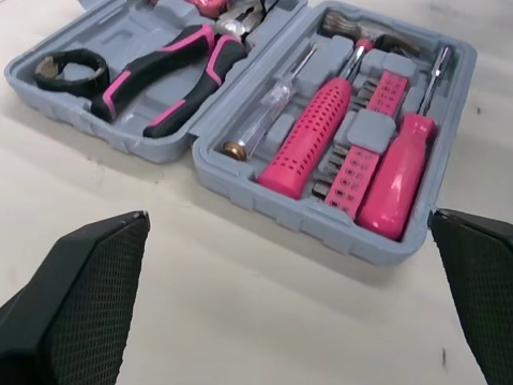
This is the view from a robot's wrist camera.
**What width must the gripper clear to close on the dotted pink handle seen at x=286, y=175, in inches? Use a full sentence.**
The physical width of the dotted pink handle seen at x=286, y=175 comes out to 0.8 inches.

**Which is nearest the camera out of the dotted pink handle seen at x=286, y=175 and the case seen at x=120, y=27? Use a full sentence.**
Out of the dotted pink handle seen at x=286, y=175 and the case seen at x=120, y=27, closest to the camera is the dotted pink handle.

